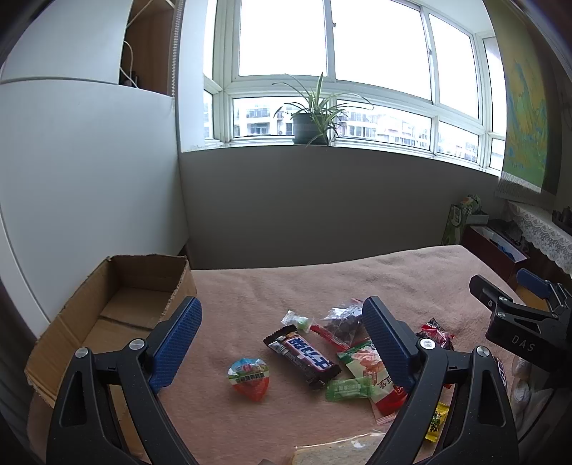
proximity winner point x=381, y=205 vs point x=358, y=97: point x=381, y=205
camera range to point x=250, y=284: 13 inches
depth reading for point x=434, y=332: 8 inches
